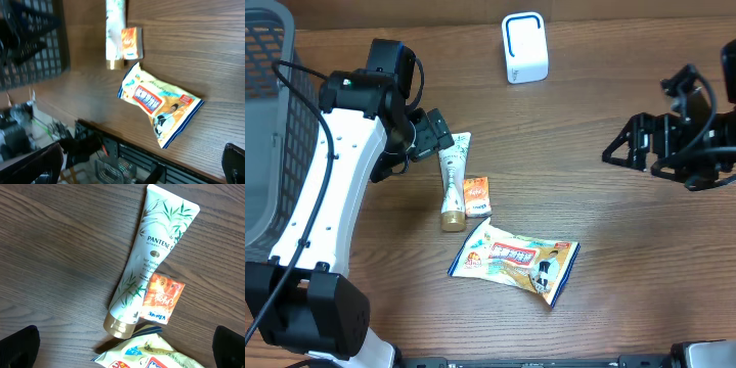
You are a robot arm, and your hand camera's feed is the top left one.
(1) What translation of the gripper, in its own frame, lands the fingertips on the small orange sachet located at column 131, row 43?
Solution: Left by 1.0 inches, up by 0.4 inches, forward by 13.6 inches
(2) What translation of the gripper, in its own frame, lands the fingertips on the white Pantene tube located at column 115, row 31?
Solution: Left by 2.7 inches, up by 1.4 inches, forward by 14.6 inches
(3) Is the snack bag located at column 160, row 104 to the gripper's left or to its right?
Solution: Right
